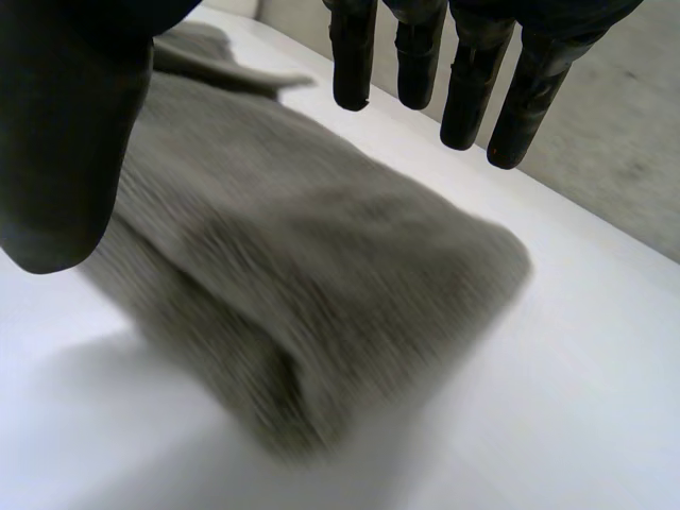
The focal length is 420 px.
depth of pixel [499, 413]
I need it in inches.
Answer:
10.0 inches.
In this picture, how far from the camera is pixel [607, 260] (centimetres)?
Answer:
46.1 centimetres.
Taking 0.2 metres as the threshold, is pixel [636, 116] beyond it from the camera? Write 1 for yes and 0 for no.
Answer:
1
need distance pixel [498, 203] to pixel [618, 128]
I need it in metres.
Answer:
0.219 metres.
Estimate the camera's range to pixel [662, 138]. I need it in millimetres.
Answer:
518 millimetres.
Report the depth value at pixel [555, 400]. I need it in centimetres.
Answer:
27.6 centimetres.
